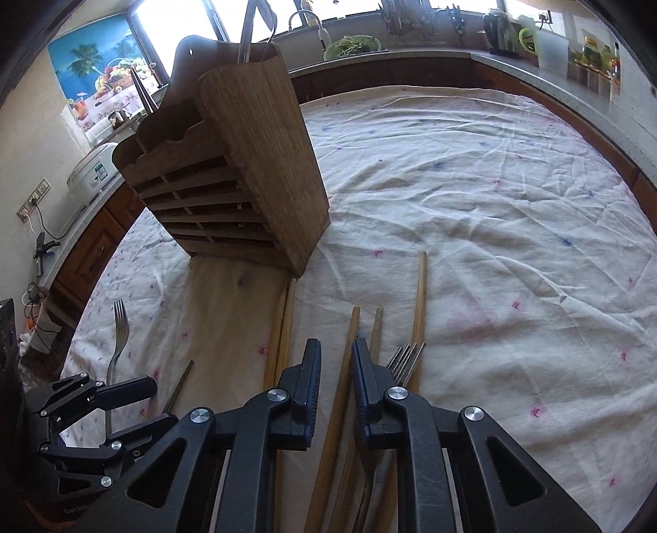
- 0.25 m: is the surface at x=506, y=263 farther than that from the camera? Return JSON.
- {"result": false}
